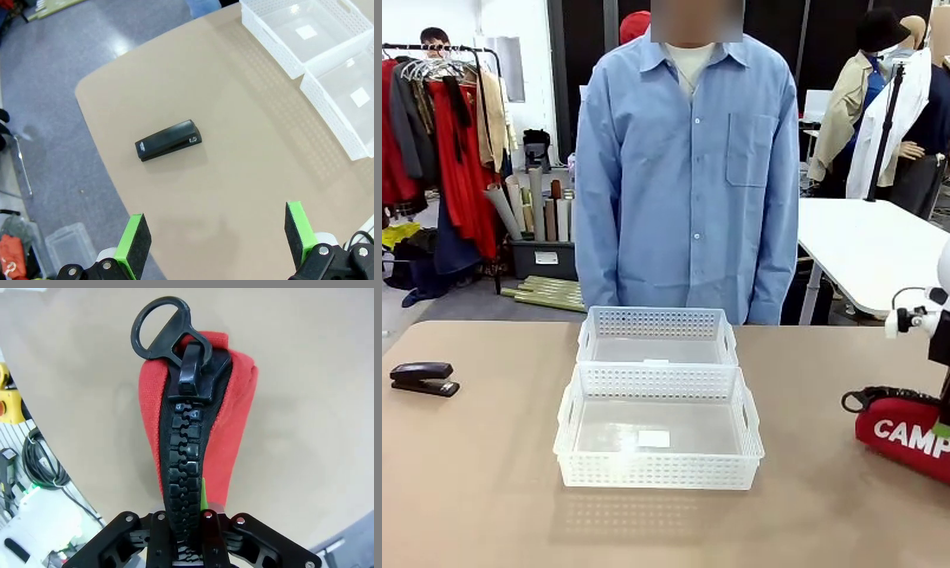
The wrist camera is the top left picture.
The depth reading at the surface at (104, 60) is 1.7 metres.
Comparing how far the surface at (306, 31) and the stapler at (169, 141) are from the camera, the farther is the surface at (306, 31).
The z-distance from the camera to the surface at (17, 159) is 1.5 metres.
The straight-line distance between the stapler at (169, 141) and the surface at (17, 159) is 1.6 metres.
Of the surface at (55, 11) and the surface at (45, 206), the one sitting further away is the surface at (55, 11).
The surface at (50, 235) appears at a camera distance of 1.3 metres.
